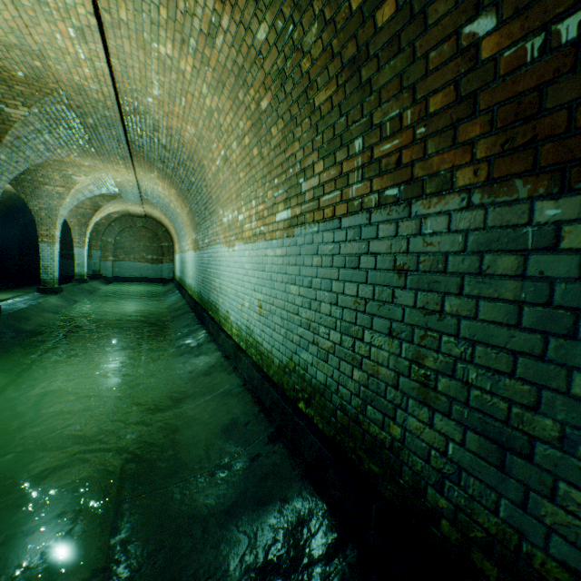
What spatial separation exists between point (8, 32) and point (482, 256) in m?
6.02

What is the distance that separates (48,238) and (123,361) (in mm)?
8196

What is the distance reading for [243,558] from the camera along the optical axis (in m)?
1.75

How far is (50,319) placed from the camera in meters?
7.88

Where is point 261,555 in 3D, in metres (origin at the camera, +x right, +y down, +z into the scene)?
(-0.17, 1.59, 1.74)

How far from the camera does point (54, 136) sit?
663 cm

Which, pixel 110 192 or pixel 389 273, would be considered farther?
pixel 110 192

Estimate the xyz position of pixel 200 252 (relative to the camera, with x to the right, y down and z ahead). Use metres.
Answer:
(-2.69, -1.12, 8.65)

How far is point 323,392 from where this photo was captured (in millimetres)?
2289

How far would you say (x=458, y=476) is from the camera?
1.27 metres

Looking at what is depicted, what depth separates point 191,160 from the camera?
6129 millimetres

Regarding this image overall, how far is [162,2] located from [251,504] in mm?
4684

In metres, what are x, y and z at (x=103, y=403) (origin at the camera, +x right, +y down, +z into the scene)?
(-2.53, 1.53, 3.94)

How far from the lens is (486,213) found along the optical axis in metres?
1.16

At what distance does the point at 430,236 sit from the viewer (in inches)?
54.9

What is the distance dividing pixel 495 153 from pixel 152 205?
16.5 m

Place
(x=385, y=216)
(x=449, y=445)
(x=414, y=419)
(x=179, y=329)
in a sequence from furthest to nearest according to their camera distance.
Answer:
(x=179, y=329) > (x=385, y=216) > (x=414, y=419) > (x=449, y=445)

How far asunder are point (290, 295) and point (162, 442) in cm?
198

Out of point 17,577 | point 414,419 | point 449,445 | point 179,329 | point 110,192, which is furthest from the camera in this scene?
point 110,192

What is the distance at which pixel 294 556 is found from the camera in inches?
66.3

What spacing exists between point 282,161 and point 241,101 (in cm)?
103

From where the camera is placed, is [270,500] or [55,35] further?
[55,35]

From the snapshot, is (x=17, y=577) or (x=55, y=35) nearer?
(x=17, y=577)
